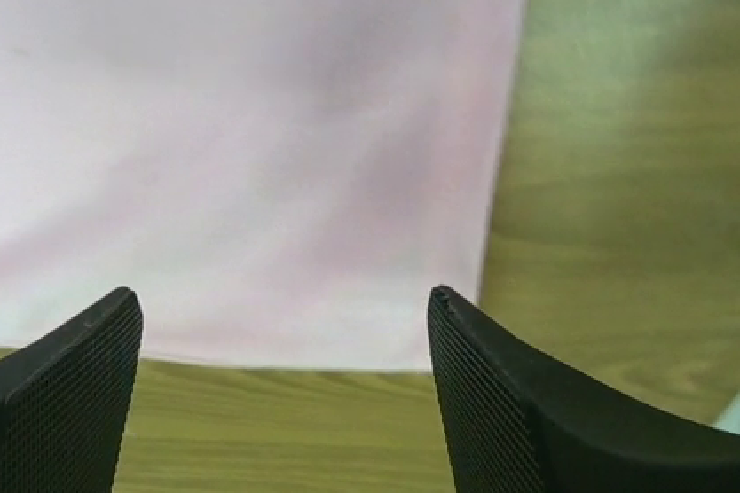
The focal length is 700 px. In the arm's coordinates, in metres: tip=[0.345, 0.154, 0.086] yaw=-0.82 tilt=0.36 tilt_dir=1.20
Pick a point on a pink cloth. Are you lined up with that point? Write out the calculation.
Pink cloth: at (171, 38)
Spot straight below the gripper: (325, 151)
Offset right in the picture ≈ -0.044 m
Offset up in the picture ≈ 0.033 m
Picture right, in the arm's axes = (cos(yaw), sin(yaw)) = (cos(-0.82), sin(-0.82)) = (0.682, -0.731)
Picture up, in the arm's axes = (-sin(yaw), cos(yaw)) = (0.731, 0.682)
Move = offset right × picture right + offset up × picture up = -0.044 × (0.682, -0.731) + 0.033 × (0.731, 0.682) = (-0.006, 0.055) m
Goal = tip + move = (0.345, 0.154) + (-0.006, 0.055) = (0.339, 0.209) m
Distance to move = √((-0.006)² + 0.055²) = 0.055 m
Lined up (within 0.02 m)? 0.055 ≥ 0.02, so no
